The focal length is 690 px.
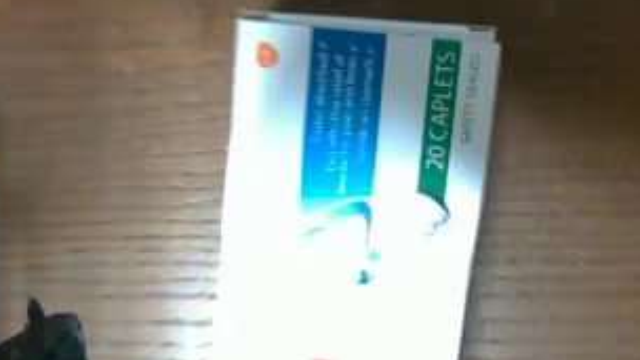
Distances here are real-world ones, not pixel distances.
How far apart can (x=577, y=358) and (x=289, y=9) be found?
0.104 metres

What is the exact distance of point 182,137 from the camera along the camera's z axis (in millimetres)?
164

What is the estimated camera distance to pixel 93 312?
0.580 feet

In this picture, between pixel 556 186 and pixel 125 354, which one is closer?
pixel 556 186

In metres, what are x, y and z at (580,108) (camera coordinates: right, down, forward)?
(0.057, -0.016, 0.145)

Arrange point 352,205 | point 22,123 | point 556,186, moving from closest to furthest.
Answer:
1. point 352,205
2. point 556,186
3. point 22,123

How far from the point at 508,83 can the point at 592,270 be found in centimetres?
4.6

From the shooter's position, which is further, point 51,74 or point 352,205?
point 51,74

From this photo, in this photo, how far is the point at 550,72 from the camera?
145mm

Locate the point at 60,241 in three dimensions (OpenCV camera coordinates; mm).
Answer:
(-63, 15, 175)

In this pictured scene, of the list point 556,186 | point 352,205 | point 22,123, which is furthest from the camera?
point 22,123

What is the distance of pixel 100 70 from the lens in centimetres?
16.5

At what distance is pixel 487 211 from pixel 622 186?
0.030 metres

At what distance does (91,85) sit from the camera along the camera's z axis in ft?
0.544

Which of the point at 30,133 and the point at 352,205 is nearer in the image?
the point at 352,205

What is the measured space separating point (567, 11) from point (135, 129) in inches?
4.05

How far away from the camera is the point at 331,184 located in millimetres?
123

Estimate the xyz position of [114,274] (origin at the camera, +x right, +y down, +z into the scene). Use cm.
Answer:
(-5.0, 2.3, 17.4)

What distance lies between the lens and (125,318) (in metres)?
0.175

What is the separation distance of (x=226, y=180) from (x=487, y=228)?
2.43 inches

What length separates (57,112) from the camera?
0.169m

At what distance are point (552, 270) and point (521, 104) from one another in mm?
39

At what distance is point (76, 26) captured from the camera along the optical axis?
164 millimetres
